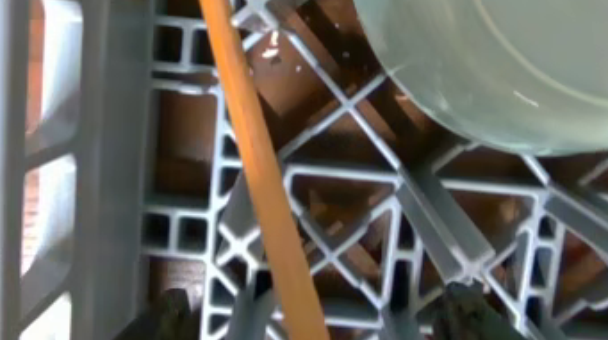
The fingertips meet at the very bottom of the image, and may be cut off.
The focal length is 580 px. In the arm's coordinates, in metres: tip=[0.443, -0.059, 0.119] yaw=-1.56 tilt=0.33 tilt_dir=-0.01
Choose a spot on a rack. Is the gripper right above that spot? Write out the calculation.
Rack: pixel (25, 162)
Going straight down, the gripper lands at: (304, 182)
Gap right in the image ≈ -0.063 m
Gap up in the image ≈ 0.022 m
Image right, in the arm's axes = (cos(yaw), sin(yaw)) = (cos(-1.56), sin(-1.56)) = (0.011, -1.000)
Image up, in the arm's axes = (-sin(yaw), cos(yaw)) = (1.000, 0.011)
Move = gap right · image right + gap up · image up = -0.063 · (0.011, -1.000) + 0.022 · (1.000, 0.011) = (0.021, 0.063) m
New position = tip + move = (0.443, -0.059) + (0.021, 0.063) = (0.464, 0.004) m
Length of the move = √(0.021² + 0.063²) = 0.066 m
Lined up (within 0.02 m)? 0.066 ≥ 0.02, so no
